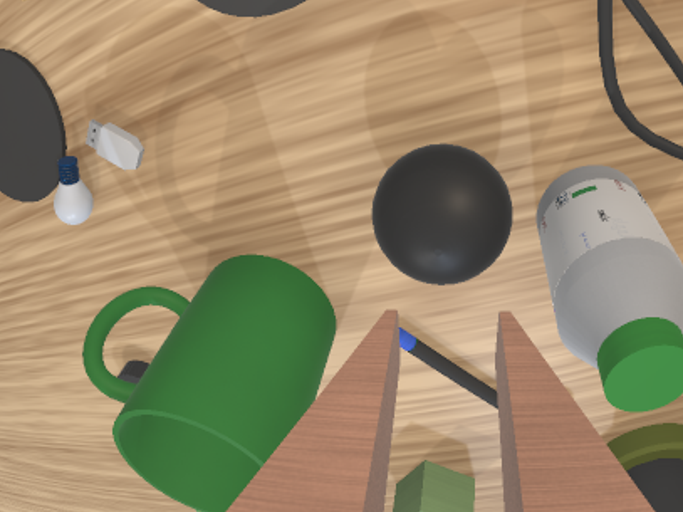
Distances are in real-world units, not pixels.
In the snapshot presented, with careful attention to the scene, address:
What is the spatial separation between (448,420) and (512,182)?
168 mm

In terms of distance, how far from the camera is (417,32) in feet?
0.643

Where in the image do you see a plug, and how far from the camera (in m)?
(114,145), 0.249 m

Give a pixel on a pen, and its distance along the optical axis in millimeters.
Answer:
(447, 368), 281 millimeters

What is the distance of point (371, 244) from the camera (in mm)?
256

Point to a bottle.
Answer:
[616,287]

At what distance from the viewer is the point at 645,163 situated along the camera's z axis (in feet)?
0.661

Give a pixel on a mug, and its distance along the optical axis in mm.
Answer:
[218, 378], 204 mm

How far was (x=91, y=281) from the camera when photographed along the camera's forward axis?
0.319m

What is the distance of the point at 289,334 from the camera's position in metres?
0.240

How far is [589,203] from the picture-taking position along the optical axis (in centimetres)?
18.3

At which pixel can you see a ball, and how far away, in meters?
(442, 214), 0.179 meters

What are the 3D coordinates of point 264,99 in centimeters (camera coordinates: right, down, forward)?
(-3.6, -6.9, 22.7)

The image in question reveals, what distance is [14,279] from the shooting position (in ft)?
1.124

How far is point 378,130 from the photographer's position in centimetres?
22.3

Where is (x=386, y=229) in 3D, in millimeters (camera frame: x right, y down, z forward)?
(17, -10, 192)

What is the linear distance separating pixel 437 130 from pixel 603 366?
12.2cm

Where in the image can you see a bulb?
[71,193]
